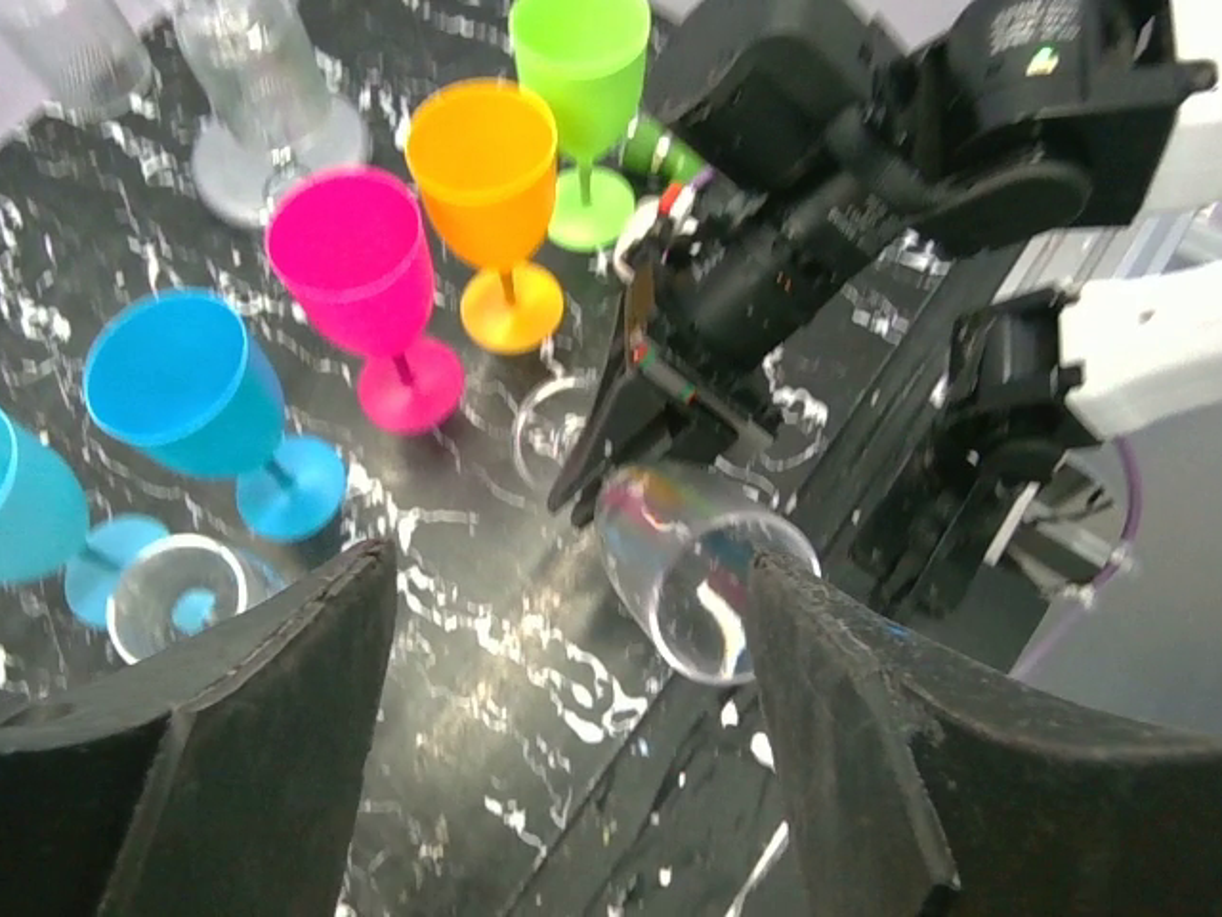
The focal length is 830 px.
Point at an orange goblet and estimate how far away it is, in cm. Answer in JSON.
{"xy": [484, 142], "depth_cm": 48.9}
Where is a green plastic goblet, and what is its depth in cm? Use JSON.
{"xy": [579, 39], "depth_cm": 49.5}
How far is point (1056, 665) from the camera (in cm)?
49.3
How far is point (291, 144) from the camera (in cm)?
50.5
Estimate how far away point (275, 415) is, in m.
0.45
